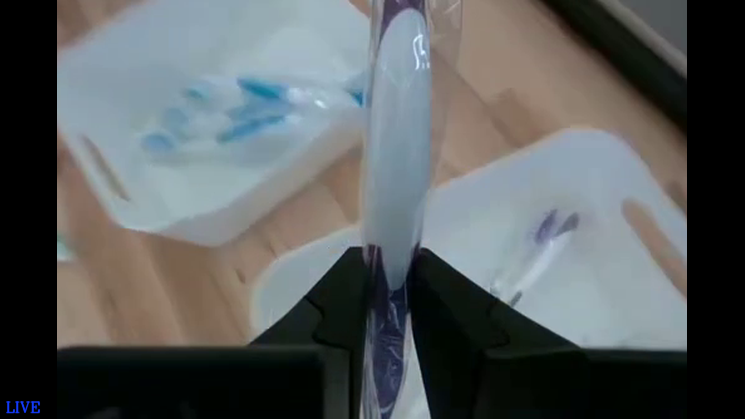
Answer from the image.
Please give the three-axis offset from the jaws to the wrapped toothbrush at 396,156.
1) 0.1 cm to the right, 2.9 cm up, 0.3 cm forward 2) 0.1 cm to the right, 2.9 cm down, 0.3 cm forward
1
